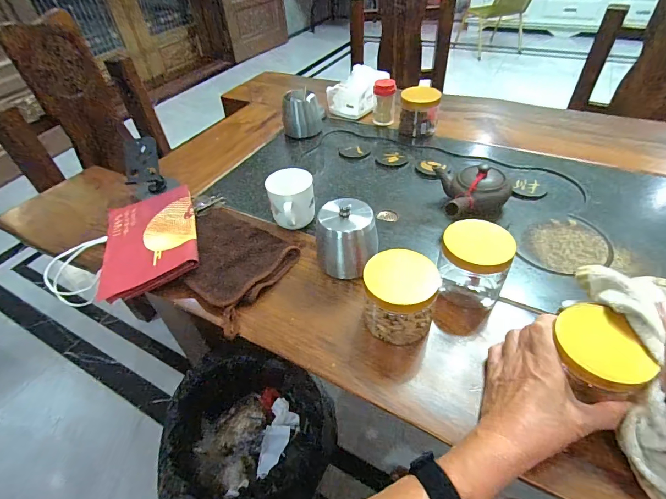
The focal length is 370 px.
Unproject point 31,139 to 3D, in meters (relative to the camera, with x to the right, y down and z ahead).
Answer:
(-0.745, -0.271, 0.903)

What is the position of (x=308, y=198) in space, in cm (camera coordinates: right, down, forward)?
(-3.9, -7.9, 57.0)

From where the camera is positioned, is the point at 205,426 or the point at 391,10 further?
the point at 391,10

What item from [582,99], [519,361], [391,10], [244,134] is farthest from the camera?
[391,10]

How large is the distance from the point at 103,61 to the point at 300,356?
3.633ft

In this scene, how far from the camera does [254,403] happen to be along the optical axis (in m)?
0.836

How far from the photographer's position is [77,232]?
734mm

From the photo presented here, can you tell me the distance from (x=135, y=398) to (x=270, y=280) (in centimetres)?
85.4

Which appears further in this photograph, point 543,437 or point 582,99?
point 582,99

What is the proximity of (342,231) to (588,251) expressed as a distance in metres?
0.353

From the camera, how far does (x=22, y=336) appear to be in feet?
4.030

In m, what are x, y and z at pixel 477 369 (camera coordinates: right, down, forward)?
(0.161, 0.134, 0.407)

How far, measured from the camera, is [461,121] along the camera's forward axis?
82.0cm

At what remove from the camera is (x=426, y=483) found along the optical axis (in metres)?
0.290

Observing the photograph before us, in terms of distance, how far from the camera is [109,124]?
1113mm

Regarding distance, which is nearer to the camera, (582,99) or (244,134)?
(244,134)

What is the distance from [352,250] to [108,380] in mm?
1038

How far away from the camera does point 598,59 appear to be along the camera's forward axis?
1.174 meters

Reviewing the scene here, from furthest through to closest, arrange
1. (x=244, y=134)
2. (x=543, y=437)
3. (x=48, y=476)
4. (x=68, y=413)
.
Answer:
1. (x=68, y=413)
2. (x=48, y=476)
3. (x=244, y=134)
4. (x=543, y=437)

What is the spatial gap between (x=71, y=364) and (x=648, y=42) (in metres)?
2.020

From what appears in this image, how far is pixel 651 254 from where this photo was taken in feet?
1.678

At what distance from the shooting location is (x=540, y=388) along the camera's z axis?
0.326m

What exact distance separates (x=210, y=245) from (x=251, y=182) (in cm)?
19.6
